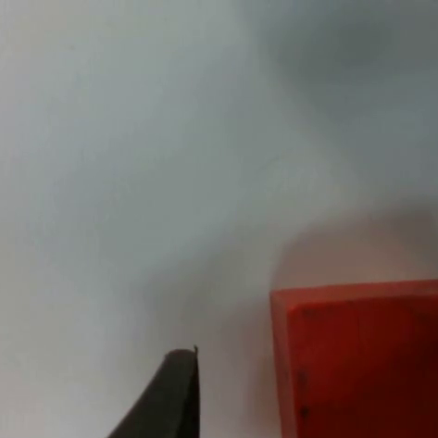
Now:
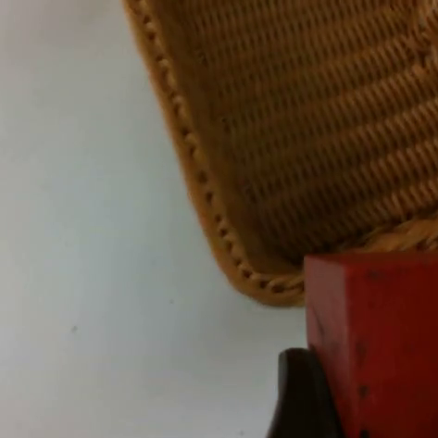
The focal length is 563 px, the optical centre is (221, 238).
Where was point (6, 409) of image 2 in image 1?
[293, 185]
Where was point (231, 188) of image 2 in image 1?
out of view
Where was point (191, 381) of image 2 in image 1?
out of view
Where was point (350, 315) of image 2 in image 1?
on the gripper
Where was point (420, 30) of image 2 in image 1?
out of view
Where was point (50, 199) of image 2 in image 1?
out of view
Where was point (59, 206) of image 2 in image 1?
out of view
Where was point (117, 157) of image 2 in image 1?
out of view
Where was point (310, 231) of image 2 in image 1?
out of view
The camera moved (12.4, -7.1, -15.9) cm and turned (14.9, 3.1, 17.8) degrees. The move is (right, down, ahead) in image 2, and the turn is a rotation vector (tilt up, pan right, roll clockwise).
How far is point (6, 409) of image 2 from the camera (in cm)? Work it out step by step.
In image 1: (293, 185)
Lens distortion: small
Without the rotation = (293, 185) rotated by (-14.9, -3.1, -17.8) degrees = (266, 315)
Shift in x = 266 − 6 = 260 px
Pixels from centre = 266 − 221 = 45 px
Depth = (focal length × move right − pixels from centre × move ahead) ÷ shift = (563 × 12.4 − 45 × (-15.9)) ÷ 260 = (6981.2 − (-715.5)) ÷ 260 = 7696.7 ÷ 260 = 29.6 cm
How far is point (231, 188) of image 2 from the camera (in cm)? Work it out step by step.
In image 1: out of view, so can't triangulate
Estimated depth ≈ 30.6 cm
